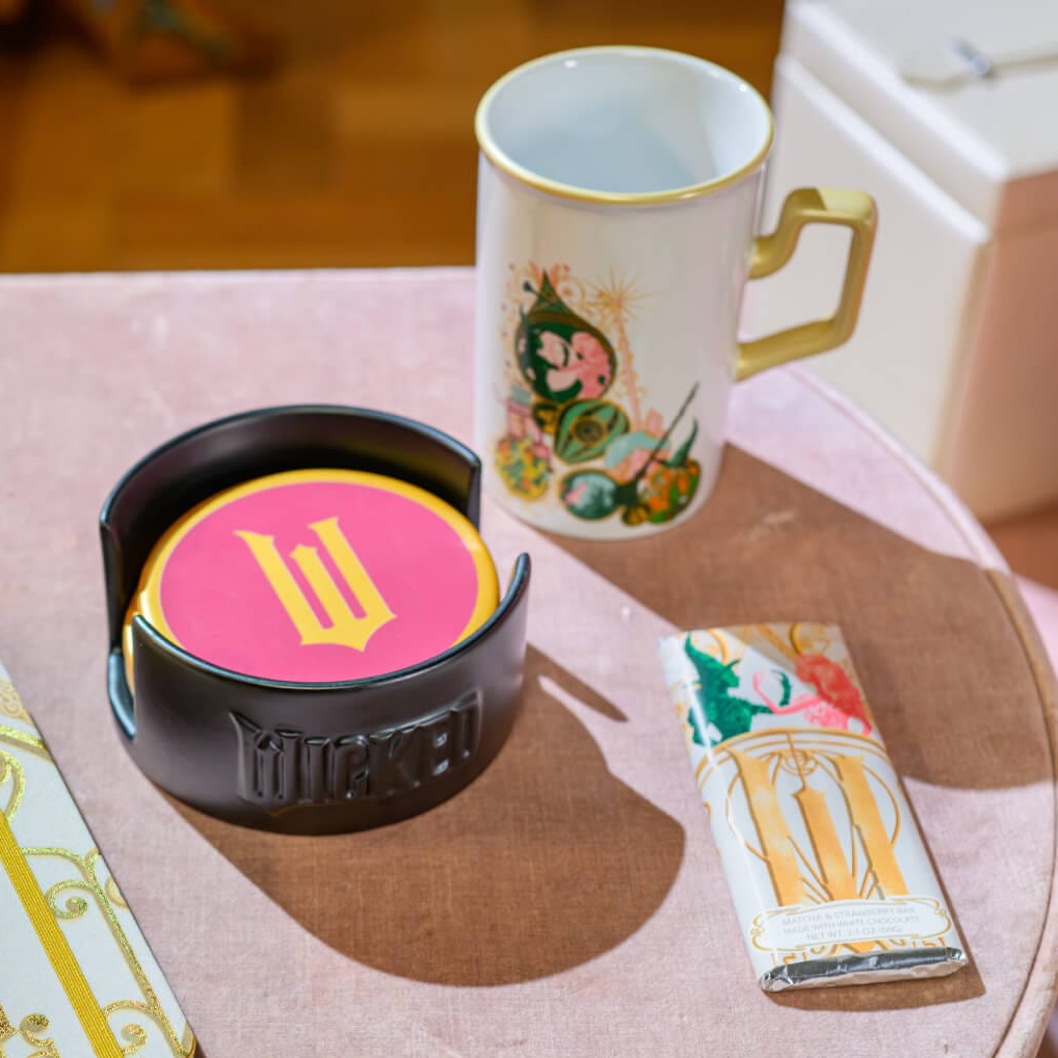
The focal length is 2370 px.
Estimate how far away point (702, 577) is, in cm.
70.0
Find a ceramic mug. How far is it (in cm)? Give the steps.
Pixel: (627, 282)
Edges: (590, 536), (658, 51)
Size in pixels = sqrt((658 - 590)^2 + (536 - 51)^2) = 490 px
Actual size: about 14.0 cm
Distance = focal length * actual size / size in pixels = 2370 * 14.0 / 490 = 67.7 cm
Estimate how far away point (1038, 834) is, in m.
0.629
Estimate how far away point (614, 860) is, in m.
0.625
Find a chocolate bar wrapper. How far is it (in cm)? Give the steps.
Pixel: (805, 809)
Edges: (726, 629), (882, 979)
Size in pixels = sqrt((882 - 726)^2 + (979 - 629)^2) = 383 px
Actual size: about 10.1 cm
Distance = focal length * actual size / size in pixels = 2370 * 10.1 / 383 = 62.5 cm
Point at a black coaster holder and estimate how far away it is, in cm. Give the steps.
Pixel: (307, 721)
Edges: (207, 426), (382, 821)
Size in pixels = sqrt((382 - 207)^2 + (821 - 426)^2) = 432 px
Actual size: about 11.2 cm
Distance = focal length * actual size / size in pixels = 2370 * 11.2 / 432 = 61.4 cm
